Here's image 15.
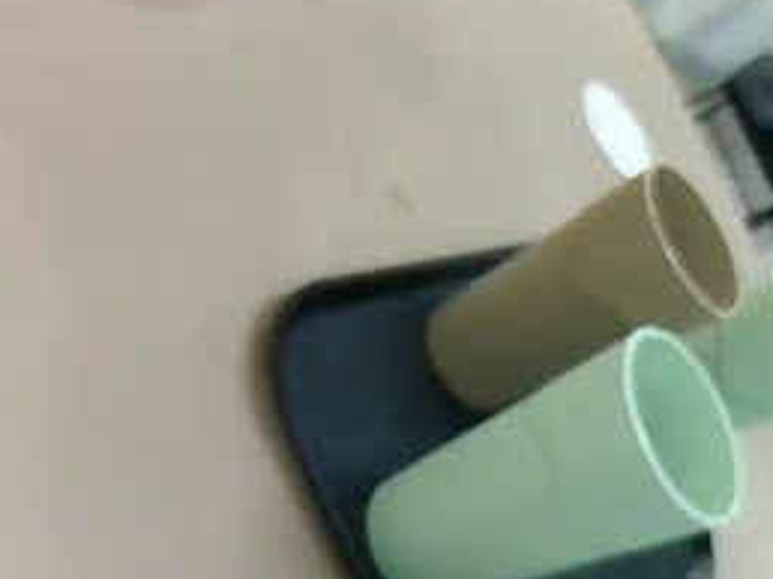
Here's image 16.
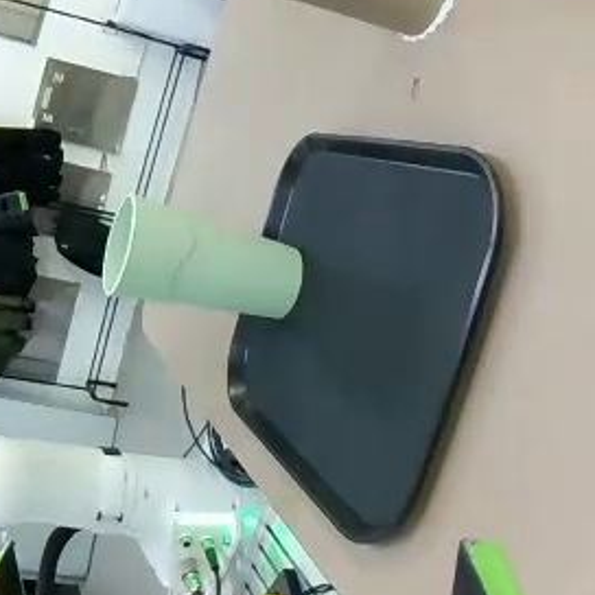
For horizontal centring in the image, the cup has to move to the right.
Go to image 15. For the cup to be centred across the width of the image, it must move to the left.
